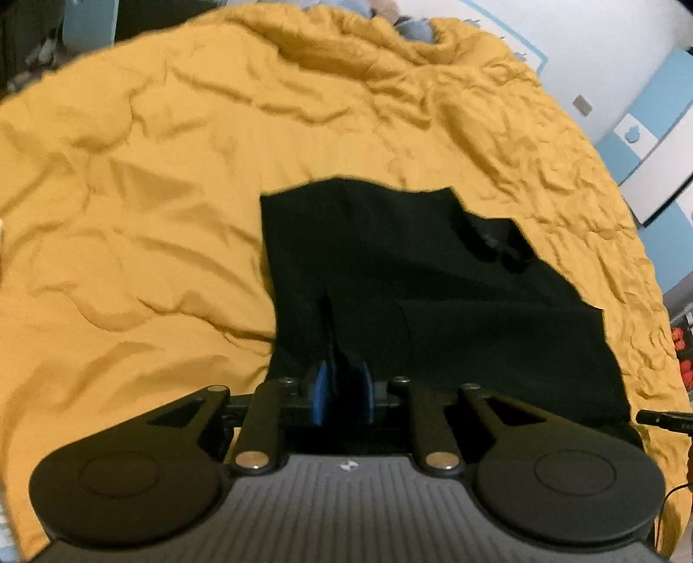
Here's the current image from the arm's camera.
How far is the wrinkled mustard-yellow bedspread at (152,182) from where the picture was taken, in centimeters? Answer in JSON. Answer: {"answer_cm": 22}
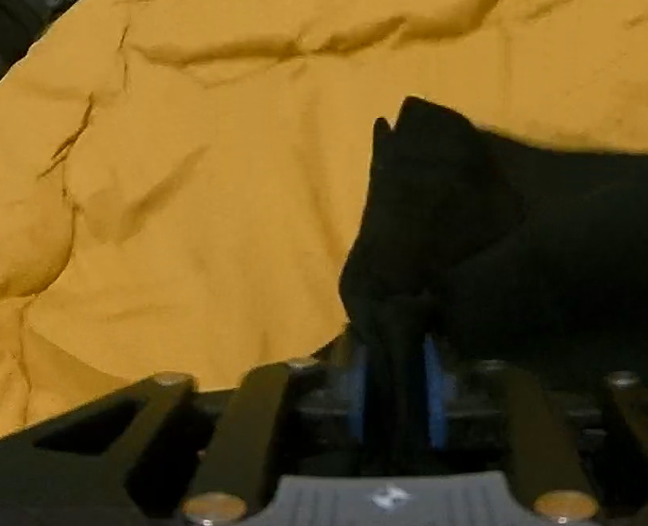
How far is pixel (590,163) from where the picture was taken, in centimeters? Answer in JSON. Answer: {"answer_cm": 20}
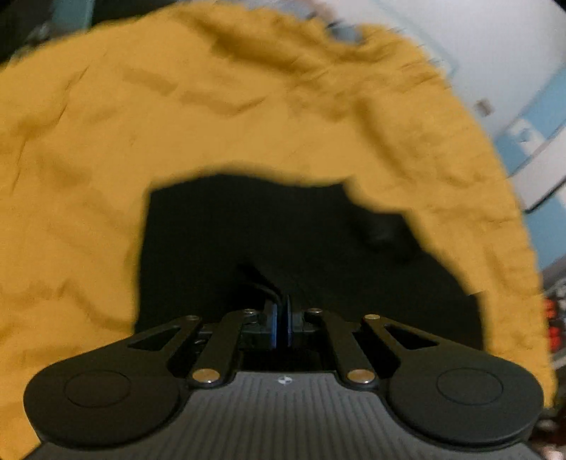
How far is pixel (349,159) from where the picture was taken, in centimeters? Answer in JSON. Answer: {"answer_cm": 44}
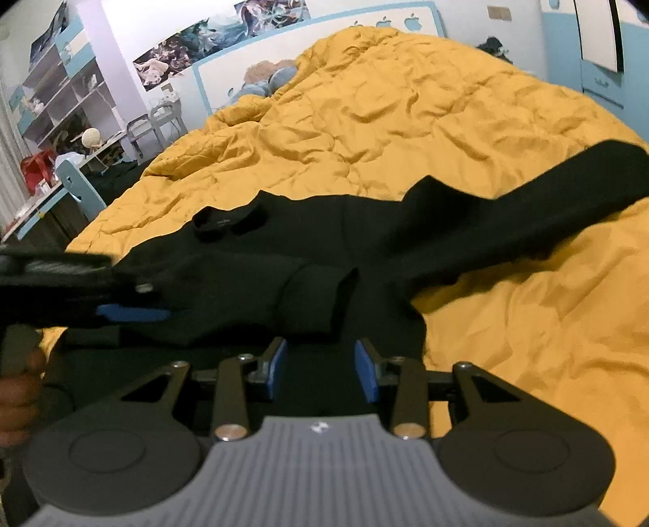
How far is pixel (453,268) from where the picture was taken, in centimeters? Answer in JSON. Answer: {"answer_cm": 24}
